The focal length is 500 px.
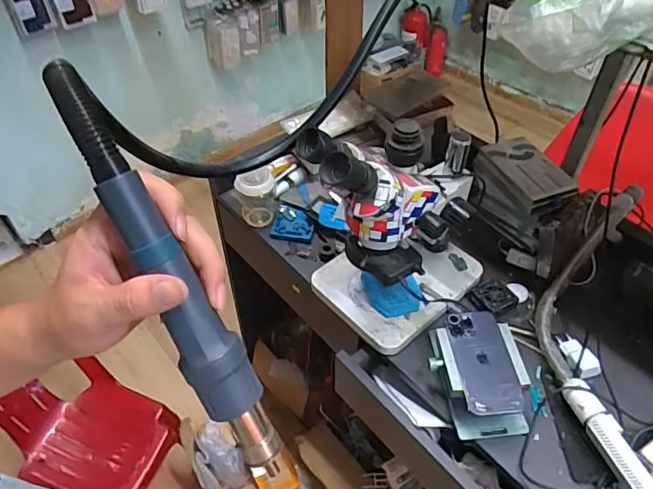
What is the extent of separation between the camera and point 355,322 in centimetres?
79.8

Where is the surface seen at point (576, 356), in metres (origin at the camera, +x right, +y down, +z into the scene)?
(0.374, 0.167, 0.750)

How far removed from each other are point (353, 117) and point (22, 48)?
3.998 ft

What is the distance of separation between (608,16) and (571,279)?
477 millimetres

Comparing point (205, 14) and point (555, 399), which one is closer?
point (555, 399)

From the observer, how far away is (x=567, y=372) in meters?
0.718

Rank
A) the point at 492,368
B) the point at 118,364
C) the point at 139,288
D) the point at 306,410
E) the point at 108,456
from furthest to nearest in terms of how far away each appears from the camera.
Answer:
the point at 118,364
the point at 306,410
the point at 108,456
the point at 492,368
the point at 139,288

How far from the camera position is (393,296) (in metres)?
0.813

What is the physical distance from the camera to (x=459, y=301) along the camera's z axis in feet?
2.726

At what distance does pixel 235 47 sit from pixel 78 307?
1970mm

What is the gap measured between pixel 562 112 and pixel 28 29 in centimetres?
210.7

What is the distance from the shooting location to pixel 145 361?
1684 mm

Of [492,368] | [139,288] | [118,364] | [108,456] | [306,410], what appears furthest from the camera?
[118,364]

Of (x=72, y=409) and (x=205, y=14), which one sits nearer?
(x=72, y=409)

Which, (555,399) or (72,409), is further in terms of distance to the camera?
(72,409)

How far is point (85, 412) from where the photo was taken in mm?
1208

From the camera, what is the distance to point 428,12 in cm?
222.3

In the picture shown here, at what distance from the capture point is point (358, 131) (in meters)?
1.016

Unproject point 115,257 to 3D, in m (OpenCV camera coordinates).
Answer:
(-0.133, 0.008, 0.313)

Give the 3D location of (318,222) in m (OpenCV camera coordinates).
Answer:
(-0.016, -0.042, 0.936)

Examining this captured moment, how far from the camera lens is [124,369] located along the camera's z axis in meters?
1.650

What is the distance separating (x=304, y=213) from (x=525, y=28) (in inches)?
21.41

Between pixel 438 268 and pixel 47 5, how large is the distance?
149.8cm
